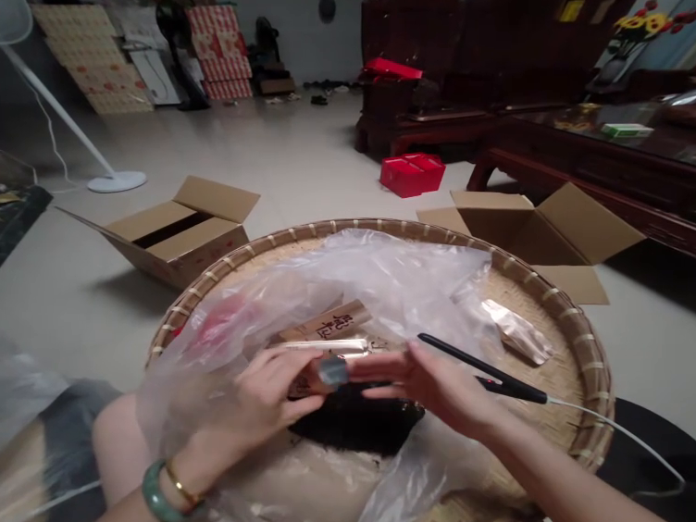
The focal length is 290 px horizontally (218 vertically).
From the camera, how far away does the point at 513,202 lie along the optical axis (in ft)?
3.648

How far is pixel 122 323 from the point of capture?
107.2cm

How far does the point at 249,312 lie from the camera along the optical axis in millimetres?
363

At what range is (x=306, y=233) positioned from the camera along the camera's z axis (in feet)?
2.321

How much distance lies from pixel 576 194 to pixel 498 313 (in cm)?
74.3

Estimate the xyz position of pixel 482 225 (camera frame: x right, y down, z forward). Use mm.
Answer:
(472, -166, 1028)

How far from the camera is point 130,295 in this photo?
3.803ft

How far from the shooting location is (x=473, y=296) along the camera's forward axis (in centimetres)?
51.3

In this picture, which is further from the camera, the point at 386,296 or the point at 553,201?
the point at 553,201

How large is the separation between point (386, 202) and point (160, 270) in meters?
1.211

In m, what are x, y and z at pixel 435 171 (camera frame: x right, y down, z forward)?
(0.508, -0.694, 1.704)

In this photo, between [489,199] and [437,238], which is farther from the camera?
[489,199]

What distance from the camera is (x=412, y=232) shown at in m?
0.704

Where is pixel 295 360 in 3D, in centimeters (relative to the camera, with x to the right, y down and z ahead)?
(-5.8, 14.3, 31.2)

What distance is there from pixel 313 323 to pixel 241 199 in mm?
749

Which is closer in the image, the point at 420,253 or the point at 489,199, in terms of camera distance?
the point at 420,253

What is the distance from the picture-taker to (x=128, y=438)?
1.164 feet

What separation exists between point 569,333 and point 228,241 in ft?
3.074

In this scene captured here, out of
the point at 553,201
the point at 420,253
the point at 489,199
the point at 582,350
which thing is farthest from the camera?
the point at 489,199

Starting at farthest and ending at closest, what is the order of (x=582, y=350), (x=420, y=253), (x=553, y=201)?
1. (x=553, y=201)
2. (x=420, y=253)
3. (x=582, y=350)

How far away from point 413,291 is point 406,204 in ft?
4.091

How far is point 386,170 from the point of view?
1749 mm

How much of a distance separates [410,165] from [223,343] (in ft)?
5.480
